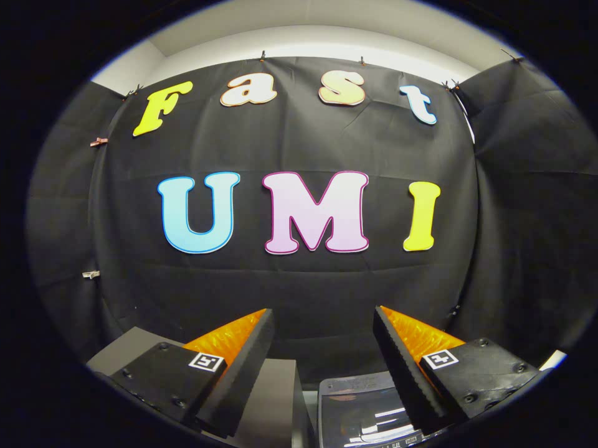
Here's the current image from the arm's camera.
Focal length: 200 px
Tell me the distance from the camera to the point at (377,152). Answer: I'd say 26.9 cm.
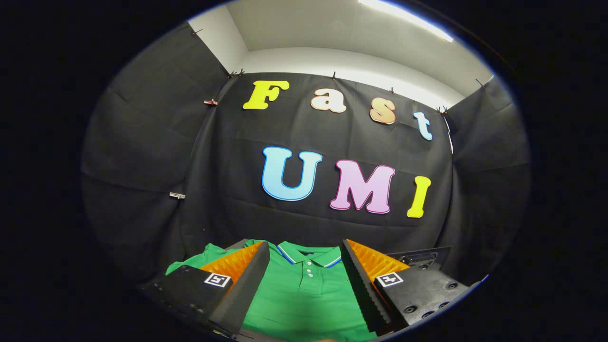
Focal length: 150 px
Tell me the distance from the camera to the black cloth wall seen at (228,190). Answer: I'd say 87.8 cm.
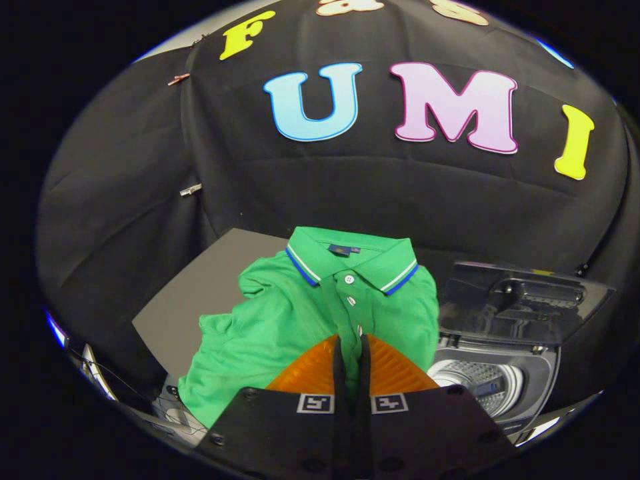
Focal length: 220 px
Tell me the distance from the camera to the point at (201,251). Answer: I'd say 116.5 cm.
